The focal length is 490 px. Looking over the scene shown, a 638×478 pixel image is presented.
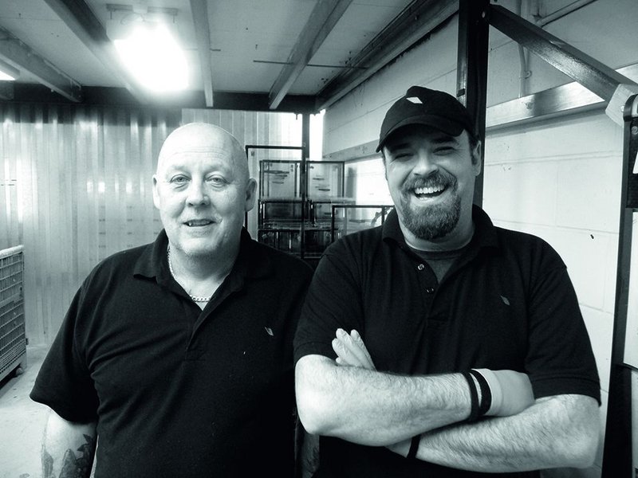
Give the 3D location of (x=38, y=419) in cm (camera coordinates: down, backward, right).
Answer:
(138, -372, -214)

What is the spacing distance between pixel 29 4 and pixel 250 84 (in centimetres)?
230

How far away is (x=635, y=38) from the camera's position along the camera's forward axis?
1.52 m

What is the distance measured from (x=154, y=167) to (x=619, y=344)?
5.20 m

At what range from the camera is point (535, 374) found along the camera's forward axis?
1135 mm

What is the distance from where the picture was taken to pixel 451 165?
1.29m

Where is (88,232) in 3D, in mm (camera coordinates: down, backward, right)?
(-76, -5438, -2569)

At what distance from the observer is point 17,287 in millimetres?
4492

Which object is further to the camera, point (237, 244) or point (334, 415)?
point (237, 244)

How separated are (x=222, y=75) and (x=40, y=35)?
1544mm

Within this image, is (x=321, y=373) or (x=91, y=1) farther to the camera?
(x=91, y=1)

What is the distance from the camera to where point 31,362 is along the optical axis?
16.5 ft

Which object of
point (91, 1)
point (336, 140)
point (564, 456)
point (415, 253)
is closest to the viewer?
point (564, 456)

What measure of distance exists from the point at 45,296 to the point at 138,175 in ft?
5.63

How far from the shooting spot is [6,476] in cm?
299

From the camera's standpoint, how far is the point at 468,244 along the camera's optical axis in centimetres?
130

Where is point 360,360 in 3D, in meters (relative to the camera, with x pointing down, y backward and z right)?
(0.29, -1.15, 0.10)

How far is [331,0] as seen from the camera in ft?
7.17

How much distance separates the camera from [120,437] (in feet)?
4.29

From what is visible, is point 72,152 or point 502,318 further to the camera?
point 72,152

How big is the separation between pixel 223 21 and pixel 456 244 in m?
2.47

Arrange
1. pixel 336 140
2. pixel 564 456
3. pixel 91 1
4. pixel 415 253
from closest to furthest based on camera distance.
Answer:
pixel 564 456, pixel 415 253, pixel 91 1, pixel 336 140

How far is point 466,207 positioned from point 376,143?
234 cm
